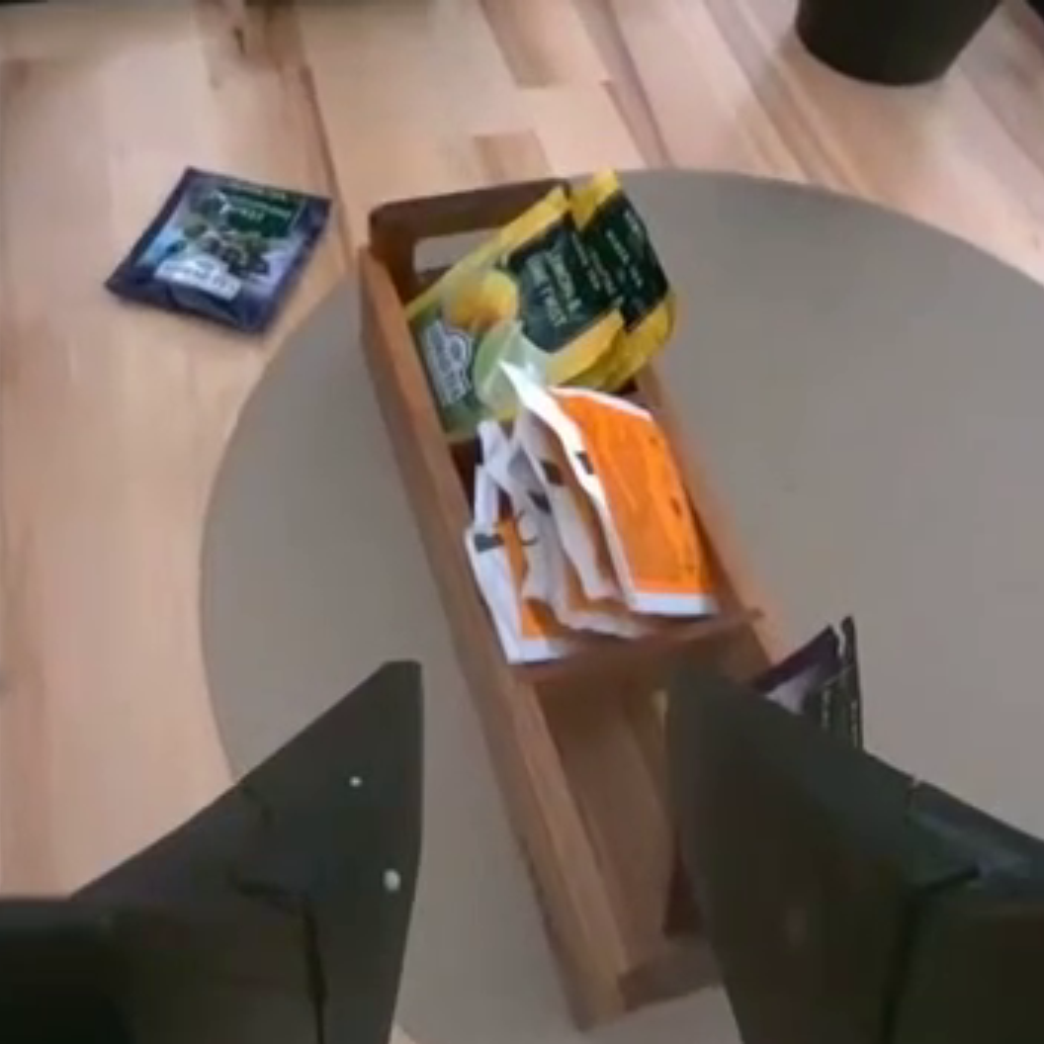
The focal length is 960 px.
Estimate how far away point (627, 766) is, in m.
0.279
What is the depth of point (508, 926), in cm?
26.3
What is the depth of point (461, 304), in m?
0.320
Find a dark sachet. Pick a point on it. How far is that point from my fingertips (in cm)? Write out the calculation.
Where the fingertips would meet: at (560, 703), depth ≈ 10.9 cm
Dark sachet: at (811, 680), depth ≈ 21.9 cm
Forward = object depth − fingertip depth = 21.9 − 10.9 = 11.0 cm
Right of the fingertips ≈ 6.8 cm
Down from the fingertips ≈ 1.4 cm
Straight-line distance = √(forward² + right² + down²) = √(11.0² + 6.8² + 1.4²) = 13.0 cm
